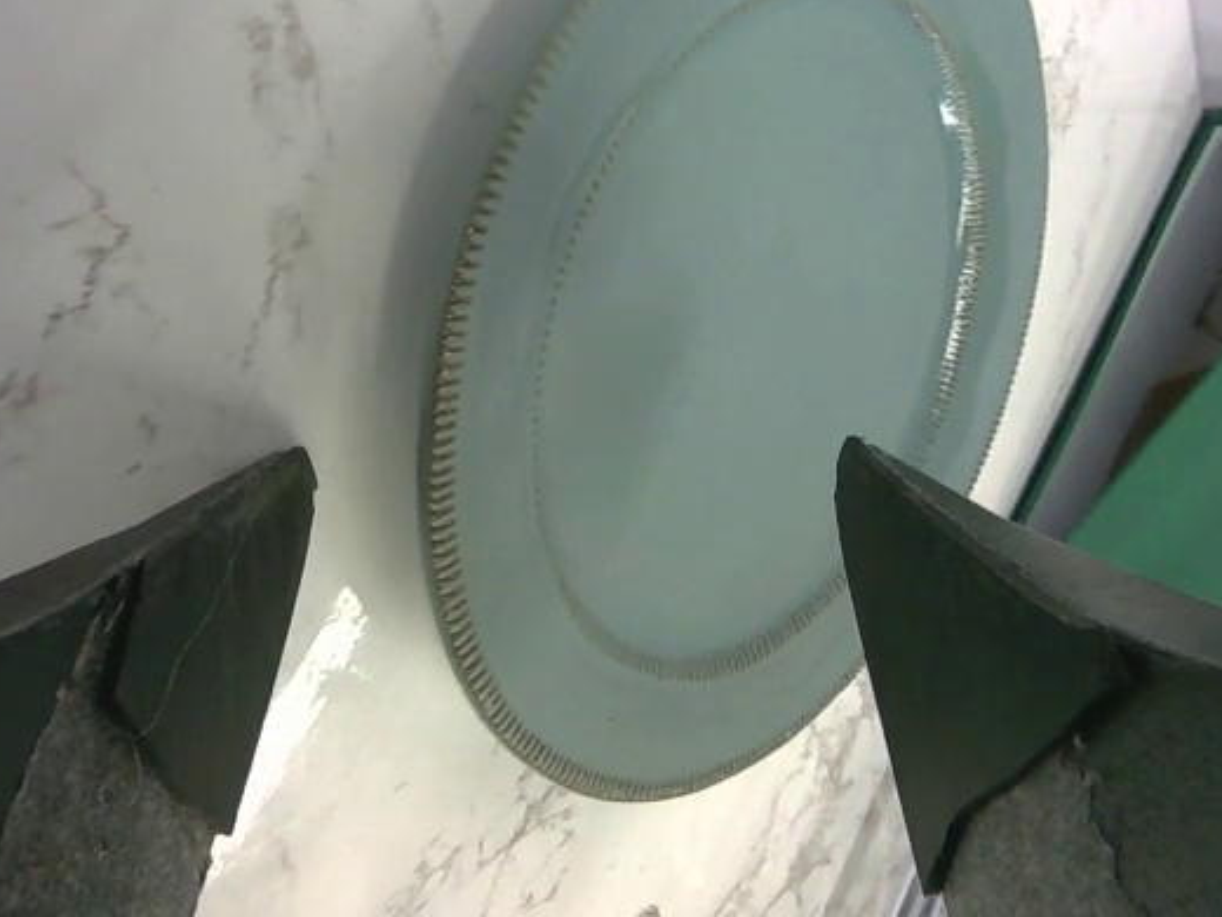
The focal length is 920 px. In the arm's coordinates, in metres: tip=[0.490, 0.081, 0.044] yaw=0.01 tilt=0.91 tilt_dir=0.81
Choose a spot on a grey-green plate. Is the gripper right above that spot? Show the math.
Grey-green plate: at (755, 236)
Going straight down, the gripper lands at: (513, 447)
Error right in the image ~ 0.081 m
Error up in the image ~ 0.026 m
Image right, in the arm's axes = (cos(yaw), sin(yaw)) = (cos(0.01), sin(0.01)) = (1.000, 0.010)
Image up, in the arm's axes = (-sin(yaw), cos(yaw)) = (-0.010, 1.000)
Move = error right * image right + error up * image up = 0.081 * (1.000, 0.010) + 0.026 * (-0.010, 1.000) = (0.081, 0.027) m
Target = tip + move = (0.490, 0.081) + (0.081, 0.027) = (0.571, 0.108) m
Length of the move = sqrt(0.081**2 + 0.027**2) = 0.085 m
Lined up (within 0.02 m)? 0.085 >= 0.02, so no
